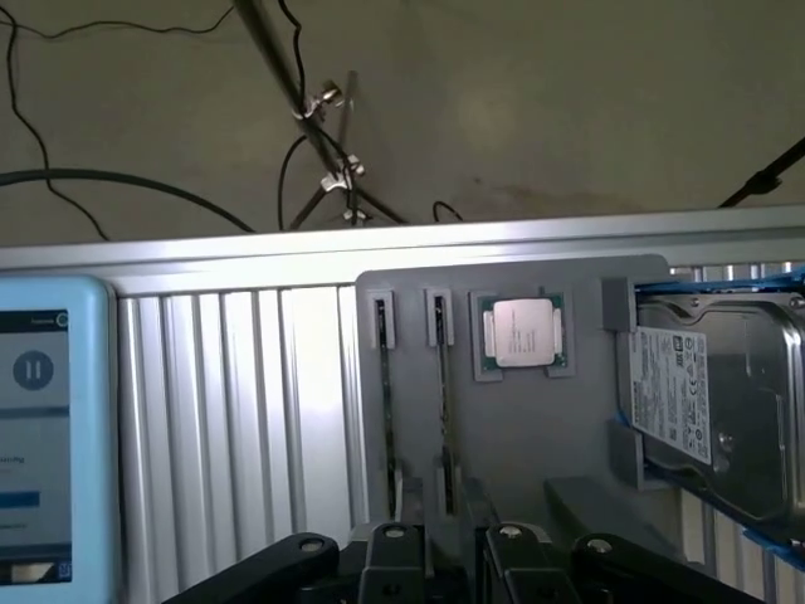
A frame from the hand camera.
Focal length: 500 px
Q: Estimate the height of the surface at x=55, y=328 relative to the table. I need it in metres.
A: 0.031
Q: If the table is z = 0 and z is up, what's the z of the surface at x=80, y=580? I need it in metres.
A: 0.035
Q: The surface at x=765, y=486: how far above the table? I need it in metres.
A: 0.138
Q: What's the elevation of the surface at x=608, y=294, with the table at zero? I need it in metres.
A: 0.020
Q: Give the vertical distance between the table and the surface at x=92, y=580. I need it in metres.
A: 0.034
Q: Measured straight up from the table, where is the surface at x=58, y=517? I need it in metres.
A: 0.031
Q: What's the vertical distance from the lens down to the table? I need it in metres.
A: 0.331
